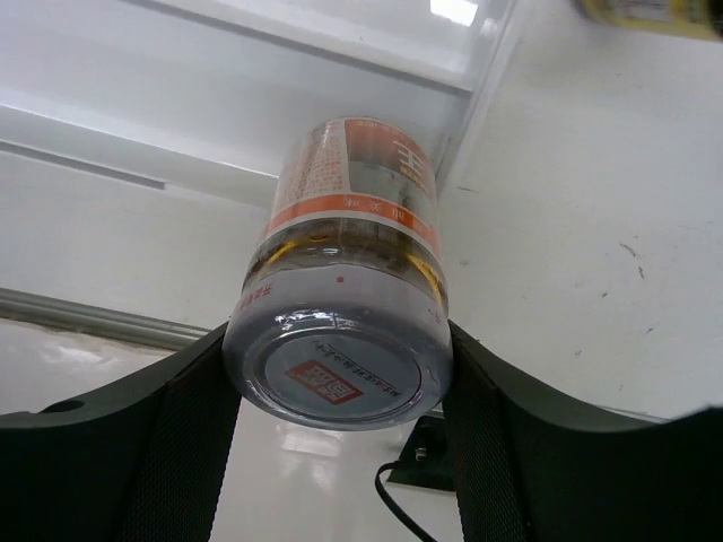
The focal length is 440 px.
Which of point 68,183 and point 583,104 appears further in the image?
point 68,183

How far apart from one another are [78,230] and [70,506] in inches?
11.18

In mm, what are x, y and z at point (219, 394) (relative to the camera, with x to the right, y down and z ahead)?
(-37, 31, 115)

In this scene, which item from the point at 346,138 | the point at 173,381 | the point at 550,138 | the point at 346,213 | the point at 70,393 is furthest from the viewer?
the point at 70,393

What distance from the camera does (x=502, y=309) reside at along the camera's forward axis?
1.024ft

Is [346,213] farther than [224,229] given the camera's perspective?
No

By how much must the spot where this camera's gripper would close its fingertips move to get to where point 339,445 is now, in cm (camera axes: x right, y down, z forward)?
(-1.4, 13.9, 25.9)

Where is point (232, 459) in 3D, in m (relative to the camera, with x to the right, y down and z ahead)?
(-0.128, 0.179, 0.433)

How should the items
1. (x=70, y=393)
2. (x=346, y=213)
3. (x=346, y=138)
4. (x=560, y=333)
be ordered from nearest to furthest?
(x=346, y=213) < (x=346, y=138) < (x=560, y=333) < (x=70, y=393)

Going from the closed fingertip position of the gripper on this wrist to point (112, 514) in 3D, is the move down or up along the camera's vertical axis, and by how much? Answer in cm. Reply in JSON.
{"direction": "down", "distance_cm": 2.1}

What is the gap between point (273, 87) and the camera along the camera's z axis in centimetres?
22.9

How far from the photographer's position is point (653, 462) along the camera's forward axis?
4.4cm

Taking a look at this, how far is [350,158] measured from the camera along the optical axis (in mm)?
143

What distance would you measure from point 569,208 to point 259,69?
0.193m

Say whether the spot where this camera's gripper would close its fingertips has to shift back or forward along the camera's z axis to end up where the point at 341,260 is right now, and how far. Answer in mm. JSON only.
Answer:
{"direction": "back", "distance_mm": 40}

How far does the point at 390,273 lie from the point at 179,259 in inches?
9.25

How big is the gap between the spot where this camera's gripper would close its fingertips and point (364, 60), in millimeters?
142

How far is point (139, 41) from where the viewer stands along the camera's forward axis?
0.220 meters

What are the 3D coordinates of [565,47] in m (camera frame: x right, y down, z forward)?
(0.100, -0.113, 0.214)

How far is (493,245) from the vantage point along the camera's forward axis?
282mm

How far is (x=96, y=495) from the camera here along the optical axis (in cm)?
6.4

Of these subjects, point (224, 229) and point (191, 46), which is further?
point (224, 229)

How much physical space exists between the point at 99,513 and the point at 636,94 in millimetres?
273

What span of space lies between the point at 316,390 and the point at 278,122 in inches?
6.63

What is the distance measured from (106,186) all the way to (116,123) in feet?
0.153

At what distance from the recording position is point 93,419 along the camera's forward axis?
66mm

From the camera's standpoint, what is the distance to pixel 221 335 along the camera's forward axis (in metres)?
0.123
